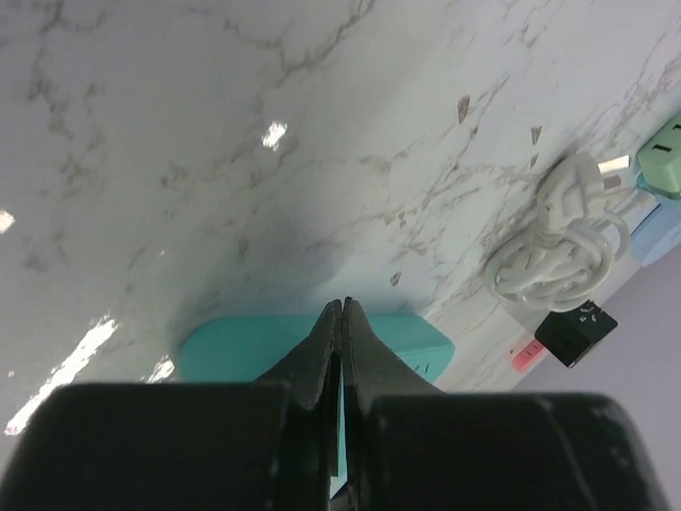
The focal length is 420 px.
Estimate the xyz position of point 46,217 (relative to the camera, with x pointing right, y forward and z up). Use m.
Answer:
(-0.063, 0.086, 0.008)

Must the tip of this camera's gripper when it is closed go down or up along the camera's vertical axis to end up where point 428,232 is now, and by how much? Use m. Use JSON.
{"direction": "up", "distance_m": 0.030}

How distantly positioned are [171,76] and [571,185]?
0.200 m

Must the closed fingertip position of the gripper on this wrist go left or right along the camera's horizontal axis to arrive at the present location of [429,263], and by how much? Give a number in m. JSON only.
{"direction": "right", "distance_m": 0.044}

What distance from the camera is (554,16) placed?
141 mm

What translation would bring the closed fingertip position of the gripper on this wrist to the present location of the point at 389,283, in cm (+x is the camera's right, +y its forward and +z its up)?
(2.2, 5.1, 0.6)

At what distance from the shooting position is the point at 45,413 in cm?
3.3

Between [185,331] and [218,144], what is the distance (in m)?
0.067

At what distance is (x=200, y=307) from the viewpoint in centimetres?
13.2

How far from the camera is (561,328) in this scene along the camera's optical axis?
1.665ft

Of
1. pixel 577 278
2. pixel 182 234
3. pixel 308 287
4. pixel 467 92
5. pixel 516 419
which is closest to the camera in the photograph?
pixel 516 419

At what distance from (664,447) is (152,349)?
3.121 feet

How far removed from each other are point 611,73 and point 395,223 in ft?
0.424

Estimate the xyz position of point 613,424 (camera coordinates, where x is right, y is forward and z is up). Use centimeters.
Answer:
(2.1, 3.2, -1.3)

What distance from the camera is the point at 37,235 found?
8.7 centimetres

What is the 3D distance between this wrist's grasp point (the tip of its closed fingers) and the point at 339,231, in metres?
0.028

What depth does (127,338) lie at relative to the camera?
0.400 ft

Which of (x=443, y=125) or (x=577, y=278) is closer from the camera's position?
(x=443, y=125)

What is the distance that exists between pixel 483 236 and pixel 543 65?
0.096m

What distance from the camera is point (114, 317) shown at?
4.49 inches

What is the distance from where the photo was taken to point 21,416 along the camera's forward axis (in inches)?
4.65

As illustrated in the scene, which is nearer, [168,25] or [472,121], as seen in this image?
[168,25]

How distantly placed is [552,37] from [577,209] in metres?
0.100

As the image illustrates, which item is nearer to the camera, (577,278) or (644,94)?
(644,94)

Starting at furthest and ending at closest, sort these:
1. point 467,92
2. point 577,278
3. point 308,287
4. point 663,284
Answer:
point 663,284, point 577,278, point 308,287, point 467,92

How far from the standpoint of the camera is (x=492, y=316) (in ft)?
1.170

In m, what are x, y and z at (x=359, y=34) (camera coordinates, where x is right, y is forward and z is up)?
(0.003, 0.101, 0.054)
